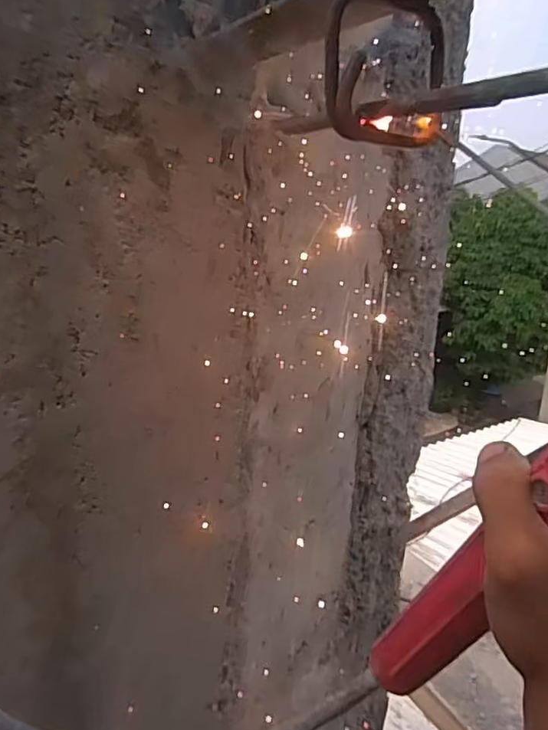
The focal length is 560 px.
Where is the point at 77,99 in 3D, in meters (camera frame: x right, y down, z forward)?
(-0.148, -0.201, 0.415)

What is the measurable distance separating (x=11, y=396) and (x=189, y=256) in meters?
0.19

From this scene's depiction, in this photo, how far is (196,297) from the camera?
51.1 cm

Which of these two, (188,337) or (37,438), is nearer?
(37,438)

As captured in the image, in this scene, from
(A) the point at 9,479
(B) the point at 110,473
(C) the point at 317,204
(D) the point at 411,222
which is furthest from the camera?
(D) the point at 411,222

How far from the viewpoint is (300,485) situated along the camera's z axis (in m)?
0.72

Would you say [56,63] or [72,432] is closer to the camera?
[56,63]

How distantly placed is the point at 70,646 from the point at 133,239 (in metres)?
0.36

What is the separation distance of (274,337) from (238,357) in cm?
5.8

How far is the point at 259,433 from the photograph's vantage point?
0.61 metres

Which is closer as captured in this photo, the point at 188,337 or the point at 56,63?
the point at 56,63

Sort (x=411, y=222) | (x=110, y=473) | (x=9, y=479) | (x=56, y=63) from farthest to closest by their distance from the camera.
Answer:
(x=411, y=222) → (x=110, y=473) → (x=9, y=479) → (x=56, y=63)

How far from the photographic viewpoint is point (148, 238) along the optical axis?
47.4 cm

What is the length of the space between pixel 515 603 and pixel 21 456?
0.39 meters

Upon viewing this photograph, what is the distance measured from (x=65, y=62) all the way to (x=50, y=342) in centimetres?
21.3

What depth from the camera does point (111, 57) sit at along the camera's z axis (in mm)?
419

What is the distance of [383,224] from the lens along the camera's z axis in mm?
768

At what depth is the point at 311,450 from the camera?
2.371 ft

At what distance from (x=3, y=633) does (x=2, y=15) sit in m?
0.47

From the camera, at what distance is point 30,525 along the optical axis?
47.7 cm

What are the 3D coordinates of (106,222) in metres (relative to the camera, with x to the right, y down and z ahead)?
(-0.137, -0.117, 0.451)

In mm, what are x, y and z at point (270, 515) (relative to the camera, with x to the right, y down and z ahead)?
(-4, 179, 669)

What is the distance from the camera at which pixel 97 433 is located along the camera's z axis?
19.51 inches
